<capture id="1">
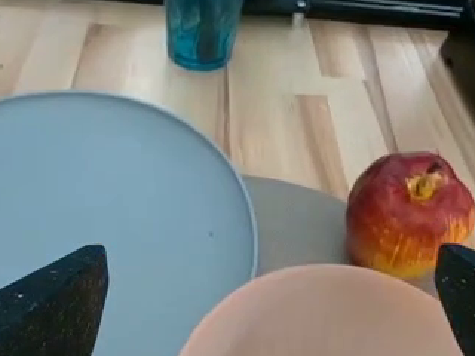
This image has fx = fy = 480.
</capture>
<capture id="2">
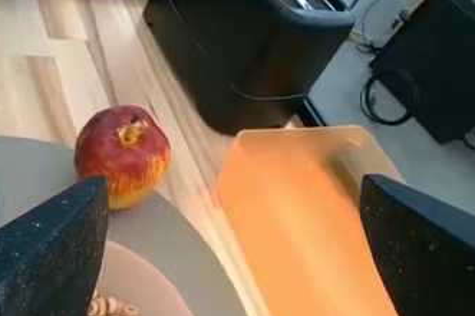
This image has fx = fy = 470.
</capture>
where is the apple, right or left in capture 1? right
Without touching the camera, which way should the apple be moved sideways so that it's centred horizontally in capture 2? right
